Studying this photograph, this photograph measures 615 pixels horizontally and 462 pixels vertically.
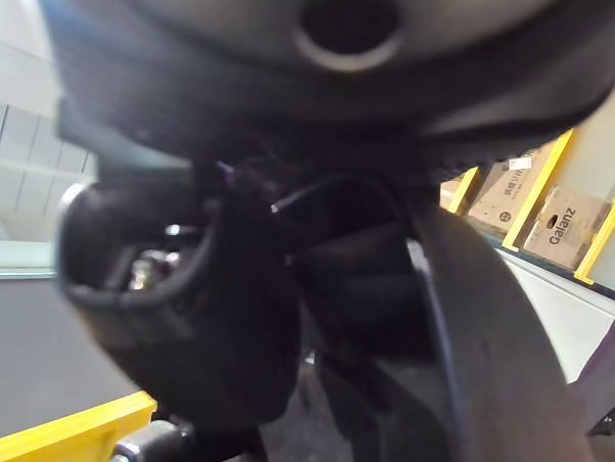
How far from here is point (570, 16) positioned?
4.5 centimetres

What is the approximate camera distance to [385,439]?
70mm

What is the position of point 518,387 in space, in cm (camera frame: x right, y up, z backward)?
(4.0, -3.0, -5.8)

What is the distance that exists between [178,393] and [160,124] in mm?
54

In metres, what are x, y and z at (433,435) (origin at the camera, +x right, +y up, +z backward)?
(0.027, -0.044, -0.065)

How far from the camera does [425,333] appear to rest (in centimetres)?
6.5

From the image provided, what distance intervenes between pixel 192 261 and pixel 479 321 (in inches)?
2.17

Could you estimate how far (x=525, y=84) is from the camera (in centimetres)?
5.3

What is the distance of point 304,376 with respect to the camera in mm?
77

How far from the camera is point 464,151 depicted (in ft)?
0.199

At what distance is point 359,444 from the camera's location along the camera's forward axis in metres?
0.074

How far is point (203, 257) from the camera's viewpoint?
5.6cm

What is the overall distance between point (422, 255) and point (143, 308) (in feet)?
0.171

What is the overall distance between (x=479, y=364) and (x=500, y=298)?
0.63 inches

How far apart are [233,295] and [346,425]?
0.148 ft

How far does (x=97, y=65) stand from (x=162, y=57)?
0.43 inches

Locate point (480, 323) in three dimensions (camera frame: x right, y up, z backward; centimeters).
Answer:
(3.4, -1.8, -5.9)

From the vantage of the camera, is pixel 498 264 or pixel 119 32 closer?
pixel 119 32

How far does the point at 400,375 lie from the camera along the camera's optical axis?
0.067 m
